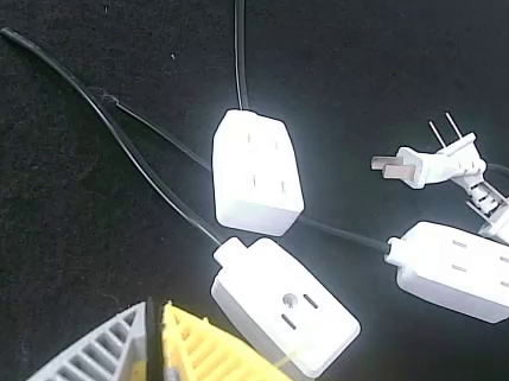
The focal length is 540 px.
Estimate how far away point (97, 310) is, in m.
0.18
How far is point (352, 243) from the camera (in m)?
0.23
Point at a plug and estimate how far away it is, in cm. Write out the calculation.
Pixel: (294, 323)
Edges: (219, 247), (333, 361)
Size in the image = √((333 - 219)² + (361 - 247)²) = 161 px
Real size ≈ 5.4 cm
Depth = focal length · real size / size in the image = 540 · 5.4 / 161 = 18.1 cm
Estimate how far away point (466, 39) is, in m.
0.32
